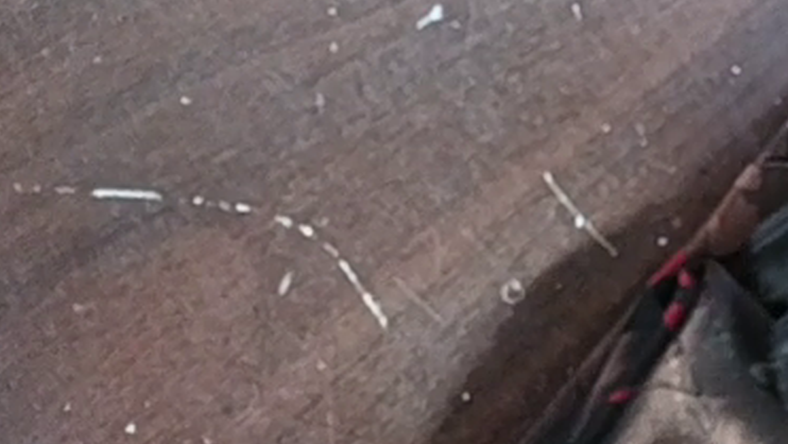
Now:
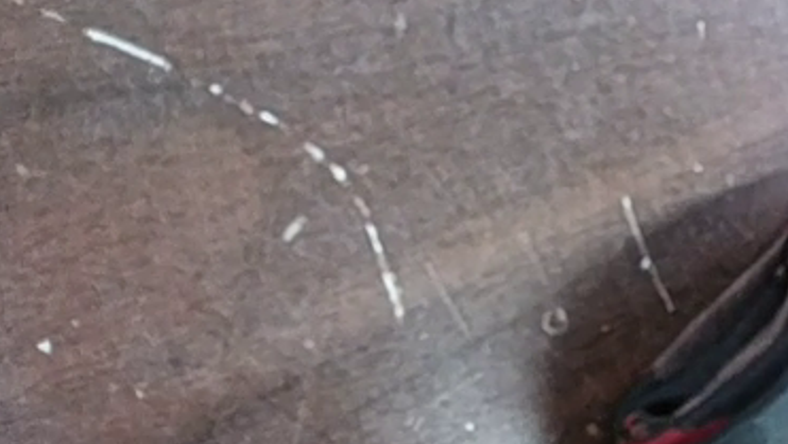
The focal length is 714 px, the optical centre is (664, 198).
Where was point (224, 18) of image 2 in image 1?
[187, 146]
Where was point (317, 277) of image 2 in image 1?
[313, 314]
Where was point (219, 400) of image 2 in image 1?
[267, 428]
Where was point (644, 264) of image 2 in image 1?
[578, 222]
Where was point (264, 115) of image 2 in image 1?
[239, 207]
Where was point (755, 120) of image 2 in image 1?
[649, 69]
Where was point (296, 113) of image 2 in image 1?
[261, 197]
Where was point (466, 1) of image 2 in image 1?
[366, 63]
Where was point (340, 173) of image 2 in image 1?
[308, 229]
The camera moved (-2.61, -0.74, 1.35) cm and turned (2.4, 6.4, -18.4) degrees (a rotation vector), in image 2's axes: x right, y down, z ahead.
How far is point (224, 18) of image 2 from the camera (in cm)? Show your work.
Match in image 1: (187, 146)
Lens distortion: too large to triangulate
Depth by eye ≈ 7.6 cm
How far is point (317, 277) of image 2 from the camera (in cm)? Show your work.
Match in image 1: (313, 314)
Lens distortion: too large to triangulate
Depth by eye ≈ 7.9 cm
